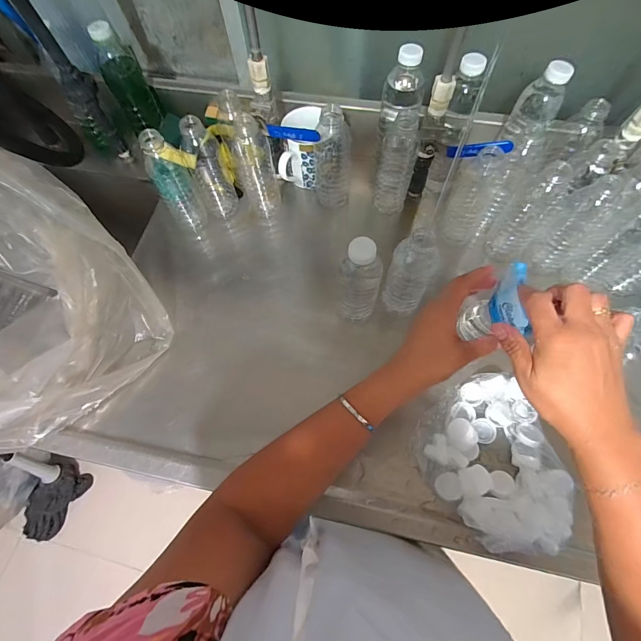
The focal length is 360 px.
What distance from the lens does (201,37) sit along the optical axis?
0.681 metres

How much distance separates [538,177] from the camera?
0.510 meters

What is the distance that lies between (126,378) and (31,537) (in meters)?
1.199

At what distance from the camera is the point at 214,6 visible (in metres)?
0.620

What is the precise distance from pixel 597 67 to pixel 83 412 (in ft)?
3.109

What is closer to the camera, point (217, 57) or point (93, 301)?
point (93, 301)

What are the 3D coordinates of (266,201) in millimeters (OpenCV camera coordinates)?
(-95, -209, 642)

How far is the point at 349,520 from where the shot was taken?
44.4 cm

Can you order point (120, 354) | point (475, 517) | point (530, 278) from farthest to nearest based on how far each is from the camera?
point (530, 278)
point (120, 354)
point (475, 517)

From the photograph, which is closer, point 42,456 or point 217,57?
point 217,57

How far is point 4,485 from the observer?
1.139 metres

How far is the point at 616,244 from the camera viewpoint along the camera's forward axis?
1.643 feet

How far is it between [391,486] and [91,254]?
0.504 meters

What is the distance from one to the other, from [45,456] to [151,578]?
1.298 meters

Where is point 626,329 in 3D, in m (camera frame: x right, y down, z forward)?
(0.265, 0.008, 0.316)

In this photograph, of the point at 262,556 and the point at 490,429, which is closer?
the point at 262,556

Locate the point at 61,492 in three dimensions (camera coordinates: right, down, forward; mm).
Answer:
(-888, 588, 1248)

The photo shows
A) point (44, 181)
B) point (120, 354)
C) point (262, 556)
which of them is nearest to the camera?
point (262, 556)

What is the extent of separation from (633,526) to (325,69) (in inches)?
29.87

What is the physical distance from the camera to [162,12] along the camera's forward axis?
2.173 ft

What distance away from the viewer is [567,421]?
30.0 cm

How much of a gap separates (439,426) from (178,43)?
2.743 ft

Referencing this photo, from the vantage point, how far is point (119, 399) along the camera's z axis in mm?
548
